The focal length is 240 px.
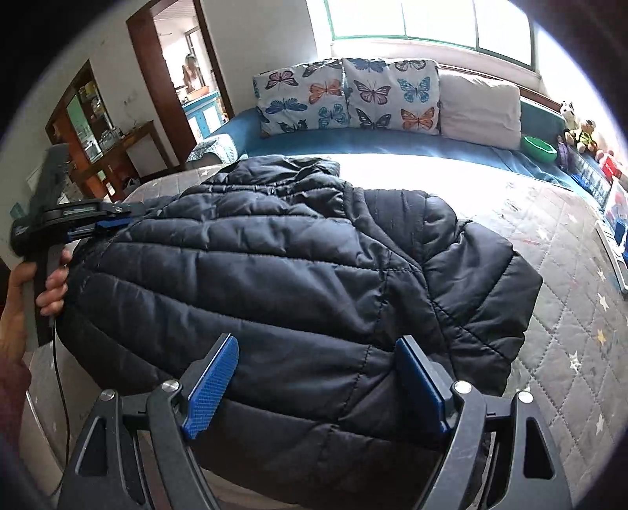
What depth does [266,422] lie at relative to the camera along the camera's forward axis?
3.83 inches

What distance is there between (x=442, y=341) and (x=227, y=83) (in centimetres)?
231.3

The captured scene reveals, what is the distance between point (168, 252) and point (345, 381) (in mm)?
161

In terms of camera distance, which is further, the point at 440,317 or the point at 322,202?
the point at 322,202

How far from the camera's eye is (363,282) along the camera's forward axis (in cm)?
13.1

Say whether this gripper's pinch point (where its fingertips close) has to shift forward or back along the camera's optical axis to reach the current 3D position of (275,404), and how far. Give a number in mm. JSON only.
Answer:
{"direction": "back", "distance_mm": 27}

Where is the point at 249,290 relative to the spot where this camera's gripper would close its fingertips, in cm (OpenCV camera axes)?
(-4.0, -2.5, 0.6)

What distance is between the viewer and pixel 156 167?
210.8 centimetres

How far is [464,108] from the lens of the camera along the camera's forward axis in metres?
0.966

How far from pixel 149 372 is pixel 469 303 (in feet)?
0.631

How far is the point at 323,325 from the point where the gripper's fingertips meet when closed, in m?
0.011

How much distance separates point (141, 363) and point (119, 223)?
0.302 m

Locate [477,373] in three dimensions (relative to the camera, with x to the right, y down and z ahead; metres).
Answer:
(0.081, 0.051, 0.093)

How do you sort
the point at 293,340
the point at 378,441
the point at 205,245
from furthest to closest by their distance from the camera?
1. the point at 205,245
2. the point at 293,340
3. the point at 378,441

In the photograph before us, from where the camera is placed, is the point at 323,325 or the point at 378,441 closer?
the point at 378,441

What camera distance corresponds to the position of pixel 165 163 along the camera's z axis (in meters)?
2.088

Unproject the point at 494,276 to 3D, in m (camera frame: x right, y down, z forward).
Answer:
(0.103, 0.003, 0.112)

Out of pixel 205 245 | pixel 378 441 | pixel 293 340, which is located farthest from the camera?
pixel 205 245

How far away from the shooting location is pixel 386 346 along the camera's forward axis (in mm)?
114

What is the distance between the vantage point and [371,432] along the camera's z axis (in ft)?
0.294

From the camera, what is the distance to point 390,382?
0.331 feet

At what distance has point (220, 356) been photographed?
0.299 ft

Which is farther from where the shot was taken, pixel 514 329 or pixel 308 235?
pixel 308 235

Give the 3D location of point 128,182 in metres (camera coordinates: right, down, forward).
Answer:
(-2.118, -0.998, 1.970)

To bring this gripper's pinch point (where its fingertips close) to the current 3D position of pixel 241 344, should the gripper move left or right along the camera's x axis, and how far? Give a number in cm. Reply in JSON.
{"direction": "left", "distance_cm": 4.1}

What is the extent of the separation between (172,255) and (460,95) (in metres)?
1.570

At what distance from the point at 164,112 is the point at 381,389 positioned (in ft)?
9.018
